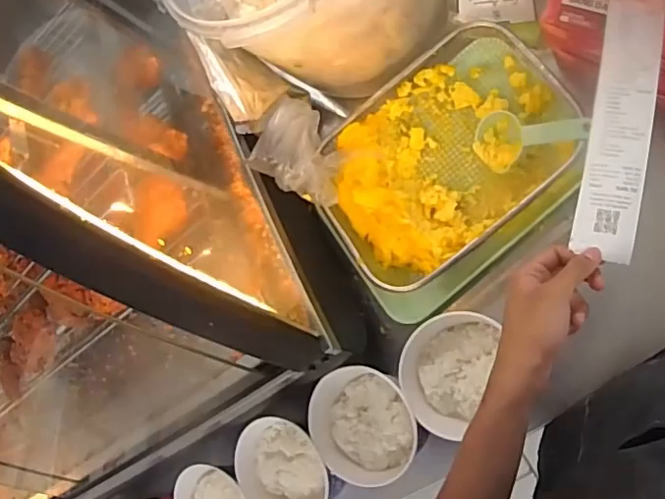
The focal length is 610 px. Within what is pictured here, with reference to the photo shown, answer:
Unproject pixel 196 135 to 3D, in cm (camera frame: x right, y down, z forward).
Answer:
(-16.1, -12.6, 68.4)

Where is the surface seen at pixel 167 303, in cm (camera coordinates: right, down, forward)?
(-12.7, 4.3, 45.4)

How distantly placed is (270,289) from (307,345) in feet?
0.241

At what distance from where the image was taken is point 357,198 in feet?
2.189

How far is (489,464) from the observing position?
0.445 metres

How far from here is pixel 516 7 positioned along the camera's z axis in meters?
0.629

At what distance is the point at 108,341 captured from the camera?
2.369 feet

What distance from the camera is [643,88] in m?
0.469

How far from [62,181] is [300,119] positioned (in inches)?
10.55

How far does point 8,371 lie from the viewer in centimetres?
70.8

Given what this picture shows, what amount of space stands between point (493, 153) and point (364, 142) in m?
0.151

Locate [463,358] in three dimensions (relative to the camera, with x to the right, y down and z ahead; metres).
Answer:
(0.131, 0.114, 0.607)

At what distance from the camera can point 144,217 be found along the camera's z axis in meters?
0.597

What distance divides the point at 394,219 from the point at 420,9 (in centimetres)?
23.5

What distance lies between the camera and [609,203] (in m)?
0.477

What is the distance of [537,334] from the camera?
1.480 feet
